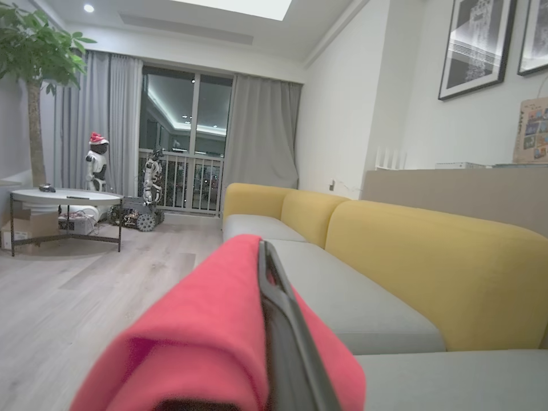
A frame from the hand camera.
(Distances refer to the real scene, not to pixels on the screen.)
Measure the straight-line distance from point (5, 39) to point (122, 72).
1.41 m
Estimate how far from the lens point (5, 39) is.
2.12 m
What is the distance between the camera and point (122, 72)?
3.46 m
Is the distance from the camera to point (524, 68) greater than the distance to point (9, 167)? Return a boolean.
false
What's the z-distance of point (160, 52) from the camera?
3.50 m
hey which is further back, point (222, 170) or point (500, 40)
point (222, 170)
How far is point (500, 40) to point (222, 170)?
3.09 m
